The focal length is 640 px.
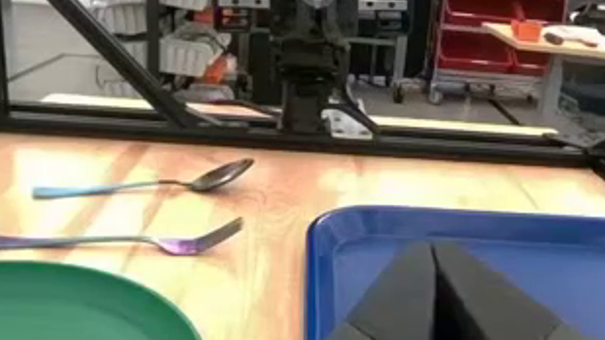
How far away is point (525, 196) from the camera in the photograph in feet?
2.12

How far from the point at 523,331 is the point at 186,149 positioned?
66.1 cm

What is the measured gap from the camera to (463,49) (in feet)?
12.57

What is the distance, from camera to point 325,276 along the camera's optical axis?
1.482 feet

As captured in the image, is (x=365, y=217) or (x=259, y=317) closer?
(x=259, y=317)

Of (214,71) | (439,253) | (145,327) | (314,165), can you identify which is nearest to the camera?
(439,253)

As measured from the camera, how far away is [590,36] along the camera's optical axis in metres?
2.41

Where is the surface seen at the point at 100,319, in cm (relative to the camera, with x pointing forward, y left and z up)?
(38.2, 11.6, -8.7)

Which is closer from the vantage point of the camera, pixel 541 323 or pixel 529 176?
pixel 541 323

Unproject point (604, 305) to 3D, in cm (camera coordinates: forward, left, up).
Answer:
(44.6, -22.1, -10.0)

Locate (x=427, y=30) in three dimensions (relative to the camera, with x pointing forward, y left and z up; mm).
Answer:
(3845, -781, 865)

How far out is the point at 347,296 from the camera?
44.4 centimetres

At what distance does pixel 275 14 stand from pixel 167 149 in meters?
0.23

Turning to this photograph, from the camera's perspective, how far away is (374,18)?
577mm

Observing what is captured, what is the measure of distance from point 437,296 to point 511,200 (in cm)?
58.1

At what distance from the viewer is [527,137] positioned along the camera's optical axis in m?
0.79

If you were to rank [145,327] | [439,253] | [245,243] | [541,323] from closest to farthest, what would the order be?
[541,323], [439,253], [145,327], [245,243]

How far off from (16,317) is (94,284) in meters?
0.05

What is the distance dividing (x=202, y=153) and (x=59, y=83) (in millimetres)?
2938

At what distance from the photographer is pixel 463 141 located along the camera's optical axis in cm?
75.7

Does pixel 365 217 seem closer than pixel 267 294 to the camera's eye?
No

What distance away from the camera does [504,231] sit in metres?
0.54

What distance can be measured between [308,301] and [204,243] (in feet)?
0.42
